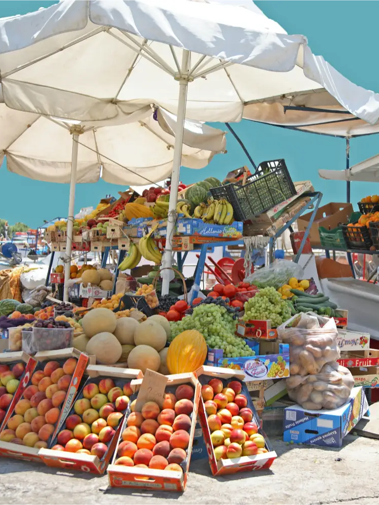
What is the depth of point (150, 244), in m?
6.652
